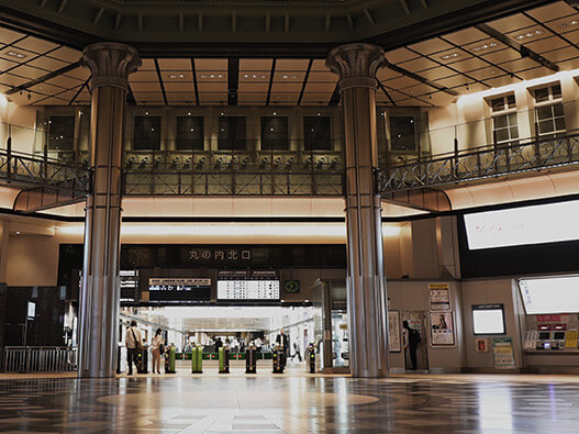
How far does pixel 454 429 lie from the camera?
283 inches

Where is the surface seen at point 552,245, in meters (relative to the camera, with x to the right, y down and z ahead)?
(8.64, 0.93, 25.01)

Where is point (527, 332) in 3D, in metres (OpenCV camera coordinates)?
(7.99, 3.90, 25.54)

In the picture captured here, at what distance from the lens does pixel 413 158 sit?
80.2ft

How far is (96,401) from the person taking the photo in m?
10.8

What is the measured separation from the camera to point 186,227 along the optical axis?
94.7 ft

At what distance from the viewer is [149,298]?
28262 mm

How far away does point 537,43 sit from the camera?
866 inches

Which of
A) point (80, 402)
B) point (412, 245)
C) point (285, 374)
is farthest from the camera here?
point (412, 245)

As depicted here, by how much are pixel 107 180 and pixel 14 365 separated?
27.9ft

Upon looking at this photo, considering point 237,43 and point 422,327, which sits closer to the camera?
point 237,43

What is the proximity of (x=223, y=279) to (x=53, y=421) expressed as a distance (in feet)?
68.6

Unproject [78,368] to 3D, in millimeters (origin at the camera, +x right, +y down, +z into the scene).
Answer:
(-5493, 3902, 18504)

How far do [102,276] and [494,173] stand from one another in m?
12.0

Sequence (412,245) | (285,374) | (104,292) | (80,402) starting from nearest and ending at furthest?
(80,402) < (104,292) < (285,374) < (412,245)

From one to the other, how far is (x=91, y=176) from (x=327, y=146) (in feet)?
33.6

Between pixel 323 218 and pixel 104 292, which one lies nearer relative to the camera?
pixel 104 292

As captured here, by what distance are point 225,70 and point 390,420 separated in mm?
17259

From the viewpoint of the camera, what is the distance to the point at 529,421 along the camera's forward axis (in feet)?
25.9

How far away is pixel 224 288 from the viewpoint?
28.6m

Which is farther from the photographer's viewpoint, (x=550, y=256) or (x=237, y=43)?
(x=550, y=256)

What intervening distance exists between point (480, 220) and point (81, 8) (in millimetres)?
15623

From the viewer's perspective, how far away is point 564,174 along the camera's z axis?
79.1ft
